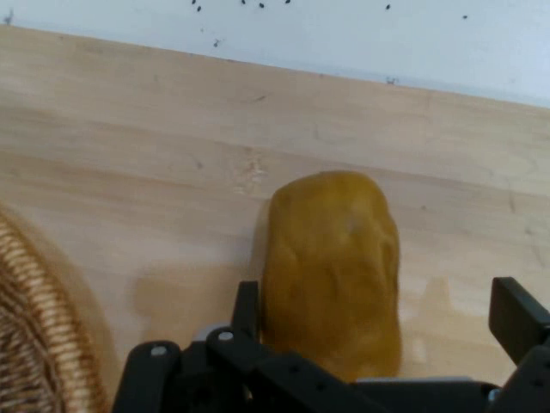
Query: does the surface at (134, 200) sit closer to the lens than the brownish-yellow potato seen at (333, 258) does
Options: Yes | No
Result: No
Query: does the surface at (330, 200) sit closer to the lens than the surface at (414, 268) does
Options: No | Yes
Result: Yes
Query: does the surface at (89, 51) sit closer to the lens than the surface at (296, 305) does
Options: Yes | No
Result: No
Query: What distance is the surface at (33, 56) from the camera at?
Options: 170 millimetres | 278 millimetres
Result: 278 millimetres
Query: Measure the brownish-yellow potato seen at (333, 258) to the surface at (89, 51), straight line.
Options: 104 millimetres | 178 millimetres | 61 millimetres | 36 millimetres
Result: 178 millimetres
Query: In three-dimensional space, how far apart are the surface at (209, 83) and the surface at (33, 56)?
Options: 95 millimetres | 50 millimetres
Result: 95 millimetres
Query: Tell me how far into the scene the surface at (209, 83) sits, measured from the camera.
Options: 270 millimetres | 148 millimetres
Result: 270 millimetres
